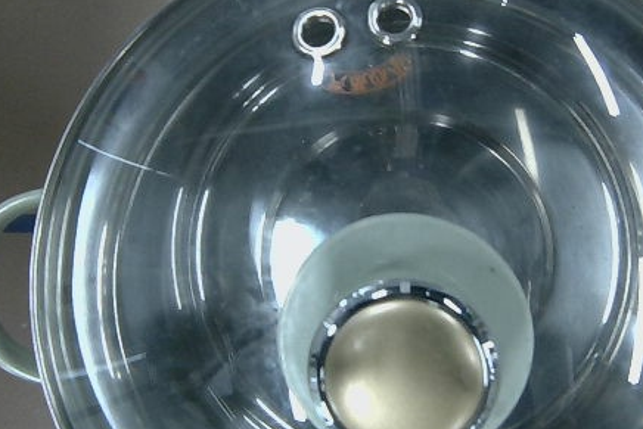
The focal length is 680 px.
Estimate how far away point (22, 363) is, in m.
0.237
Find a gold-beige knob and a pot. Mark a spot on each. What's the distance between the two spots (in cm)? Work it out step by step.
Gold-beige knob: pixel (403, 375), depth ~ 15.6 cm
Pot: pixel (413, 220), depth ~ 17.9 cm
Difference in the image plane ~ 3.5 cm
Depth difference = 17.9 - 15.6 = 2.3 cm
Distance = sqrt(difference in the image plane**2 + depth difference**2) = sqrt(3.5**2 + 2.3**2) = 4.2 cm
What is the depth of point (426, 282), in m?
0.161
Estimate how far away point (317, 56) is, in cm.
23.2
